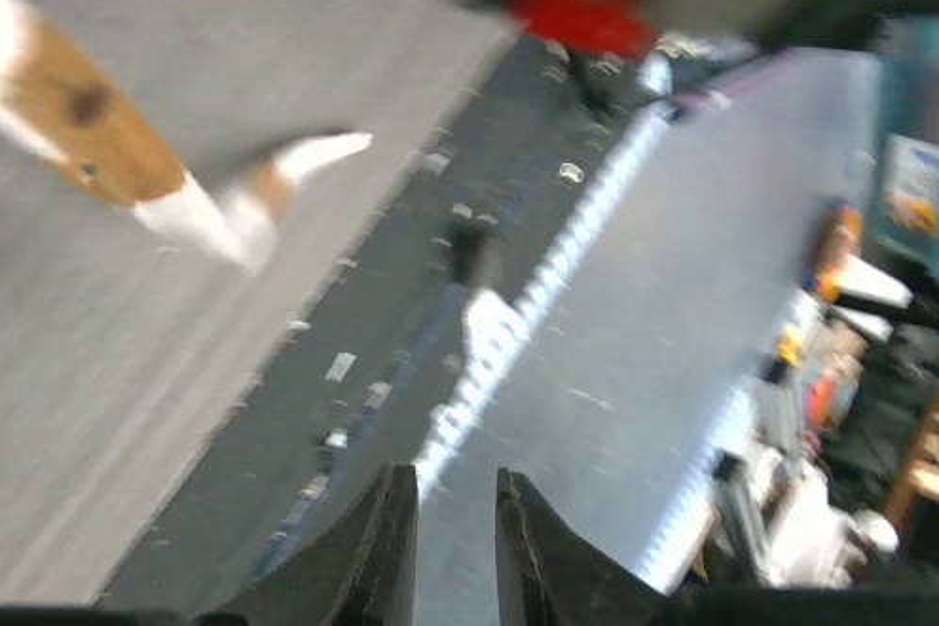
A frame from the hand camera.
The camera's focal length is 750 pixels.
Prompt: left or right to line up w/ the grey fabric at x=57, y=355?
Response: Left, no doubt.

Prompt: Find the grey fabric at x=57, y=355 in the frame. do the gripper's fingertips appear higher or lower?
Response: The gripper's fingertips are lower in the frame.

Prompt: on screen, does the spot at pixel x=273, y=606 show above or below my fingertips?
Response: The spot at pixel x=273, y=606 appears below the fingertips in the photo.

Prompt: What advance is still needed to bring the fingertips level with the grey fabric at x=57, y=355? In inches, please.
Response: Approx. 2.5 inches.

